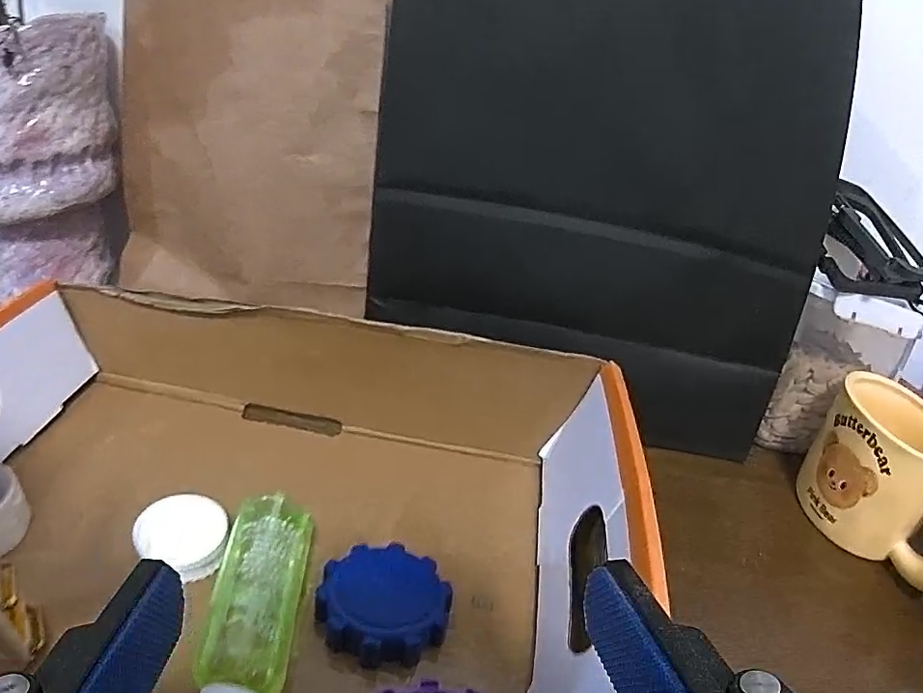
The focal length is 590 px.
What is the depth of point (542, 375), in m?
0.285
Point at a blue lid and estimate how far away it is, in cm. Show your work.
Pixel: (380, 602)
Opposite edges: (315, 605), (451, 605)
Size in pixels = 451 - 315 = 136 px
Physical size ≈ 5.2 cm
Depth = focal length × physical size / size in pixels = 590 × 5.2 / 136 = 22.6 cm
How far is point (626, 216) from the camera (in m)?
0.279
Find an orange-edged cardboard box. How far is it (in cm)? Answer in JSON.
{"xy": [498, 459], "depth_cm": 31.4}
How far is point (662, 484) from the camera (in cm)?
30.8
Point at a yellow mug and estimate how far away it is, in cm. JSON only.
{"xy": [884, 459], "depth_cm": 23.1}
